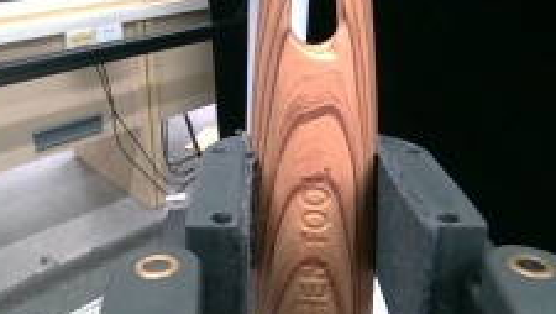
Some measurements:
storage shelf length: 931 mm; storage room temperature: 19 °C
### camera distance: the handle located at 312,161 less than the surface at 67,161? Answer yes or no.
Yes.

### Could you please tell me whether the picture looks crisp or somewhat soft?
The picture looks somewhat soft and low in resolution.

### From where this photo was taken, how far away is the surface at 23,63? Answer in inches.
About 42.9in.

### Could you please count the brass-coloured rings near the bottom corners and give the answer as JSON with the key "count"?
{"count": 2}

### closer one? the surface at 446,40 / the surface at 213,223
The surface at 213,223.

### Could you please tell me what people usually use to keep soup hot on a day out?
A vacuum flask

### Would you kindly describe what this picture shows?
A brown wooden piece with a layered grain and engraved lettering is held upright between two dark gripper jaws, with a pale desk and cables in the background.

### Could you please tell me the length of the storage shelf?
The storage shelf is 931 mm long.

